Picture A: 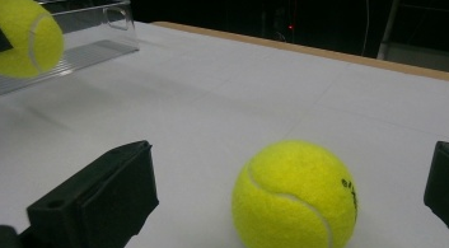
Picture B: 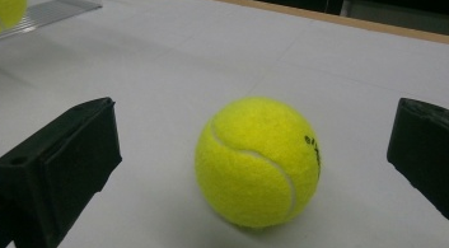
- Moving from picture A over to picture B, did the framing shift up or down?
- Down
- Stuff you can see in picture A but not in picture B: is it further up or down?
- Up
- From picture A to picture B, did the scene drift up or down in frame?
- Up
